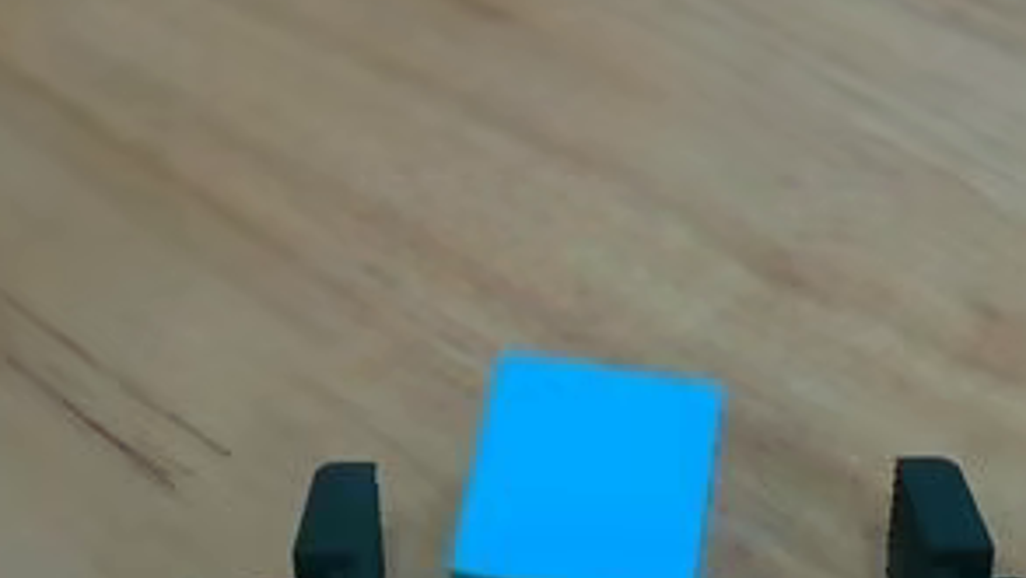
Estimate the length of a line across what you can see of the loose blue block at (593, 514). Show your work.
Real span ≈ 3.0 cm
Opposite edges: (463, 494), (701, 531)
Span in pixels = sqrt((701 - 463)^2 + (531 - 494)^2) = 241 px
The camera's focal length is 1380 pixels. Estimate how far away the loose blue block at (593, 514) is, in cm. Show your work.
Distance from the camera = focal length * real span / span in pixels = 1380 * 3.0 / 241 = 17.2 cm
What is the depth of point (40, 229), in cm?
23.5
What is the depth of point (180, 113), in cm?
24.9
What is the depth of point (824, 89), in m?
0.244
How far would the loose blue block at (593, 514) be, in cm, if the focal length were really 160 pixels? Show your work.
Distance from the camera = focal length * real span / span in pixels = 160 * 3.0 / 241 = 2.0 cm
